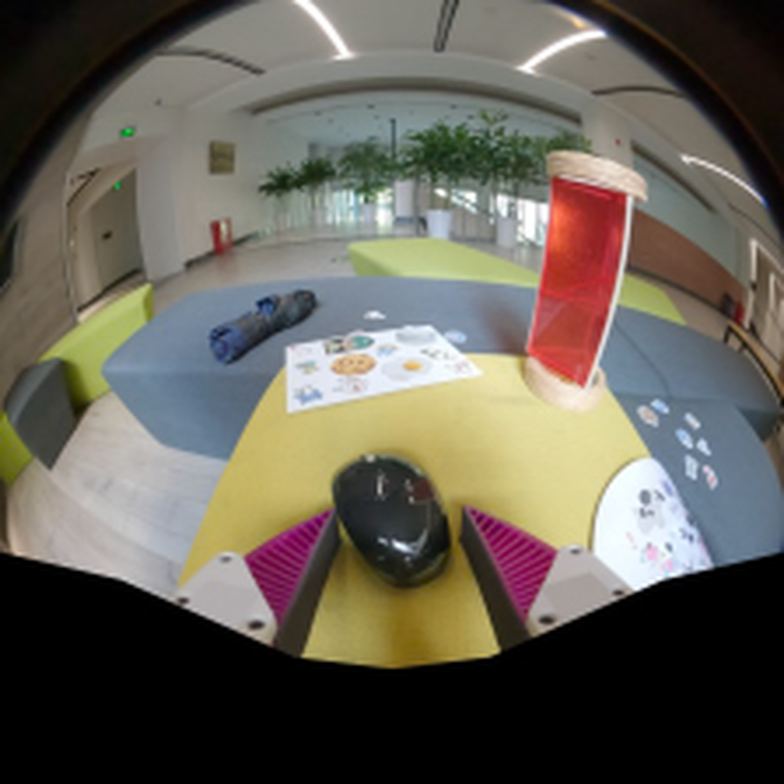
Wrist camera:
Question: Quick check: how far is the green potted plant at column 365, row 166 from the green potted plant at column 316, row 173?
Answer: ~98.2 centimeters

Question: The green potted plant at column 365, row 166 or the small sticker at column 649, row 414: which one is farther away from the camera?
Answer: the green potted plant

